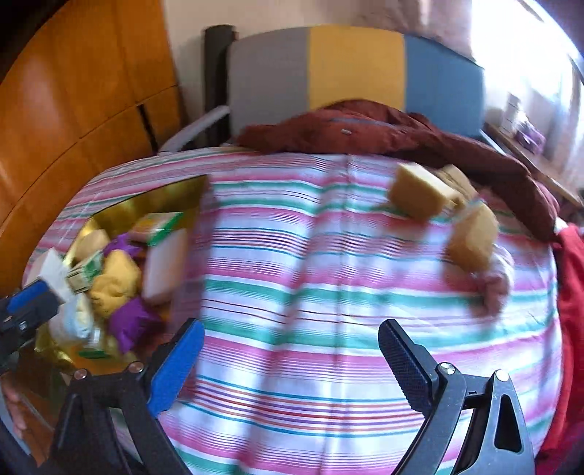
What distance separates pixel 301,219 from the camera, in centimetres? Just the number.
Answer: 28.5
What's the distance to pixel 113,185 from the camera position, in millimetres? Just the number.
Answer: 450
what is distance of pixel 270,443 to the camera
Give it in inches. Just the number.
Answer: 5.0
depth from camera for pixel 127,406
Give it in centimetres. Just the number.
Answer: 4.4
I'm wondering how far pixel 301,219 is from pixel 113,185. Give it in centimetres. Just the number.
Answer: 54.6
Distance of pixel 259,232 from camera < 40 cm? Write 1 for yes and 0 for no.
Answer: 1
